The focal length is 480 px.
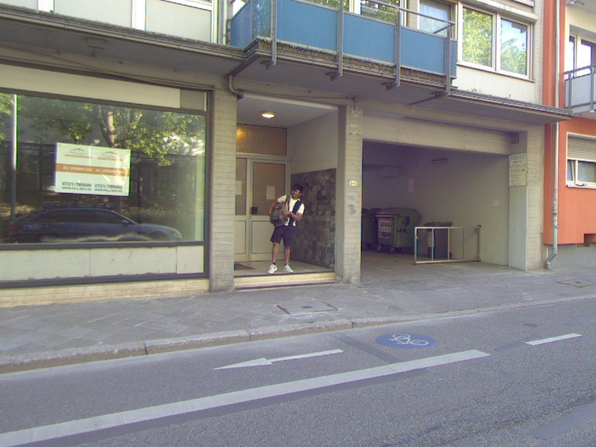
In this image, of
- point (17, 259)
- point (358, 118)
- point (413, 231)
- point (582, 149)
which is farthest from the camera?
point (413, 231)

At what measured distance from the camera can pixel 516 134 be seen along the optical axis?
11.8 metres

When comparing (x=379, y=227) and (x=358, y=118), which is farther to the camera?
(x=379, y=227)

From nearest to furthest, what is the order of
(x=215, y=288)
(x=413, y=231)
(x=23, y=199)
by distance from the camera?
(x=215, y=288) → (x=413, y=231) → (x=23, y=199)

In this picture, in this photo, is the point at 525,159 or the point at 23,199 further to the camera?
the point at 23,199

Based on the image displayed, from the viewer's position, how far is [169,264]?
8.17m

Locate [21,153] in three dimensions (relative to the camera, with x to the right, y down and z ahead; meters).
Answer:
(-9.52, -2.35, 17.72)

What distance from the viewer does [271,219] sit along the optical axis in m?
9.15

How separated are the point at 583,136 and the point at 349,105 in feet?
25.4

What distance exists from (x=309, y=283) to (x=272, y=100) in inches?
133

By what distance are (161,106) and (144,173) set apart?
7.50 m

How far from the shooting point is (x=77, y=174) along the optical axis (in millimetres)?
7624

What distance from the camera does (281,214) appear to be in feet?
30.0

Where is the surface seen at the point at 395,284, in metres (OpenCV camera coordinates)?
(1.87, 1.13, 9.17)

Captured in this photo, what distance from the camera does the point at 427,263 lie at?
38.3ft

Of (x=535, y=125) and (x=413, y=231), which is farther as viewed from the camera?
(x=413, y=231)

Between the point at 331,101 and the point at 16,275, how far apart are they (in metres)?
5.93

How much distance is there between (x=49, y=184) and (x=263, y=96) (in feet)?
12.2

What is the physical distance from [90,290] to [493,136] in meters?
9.63

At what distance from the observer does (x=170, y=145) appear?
1113 cm

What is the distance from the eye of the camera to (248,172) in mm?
11159

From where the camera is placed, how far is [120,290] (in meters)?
7.84

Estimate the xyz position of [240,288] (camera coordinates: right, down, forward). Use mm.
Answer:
(-972, 1069, 8535)
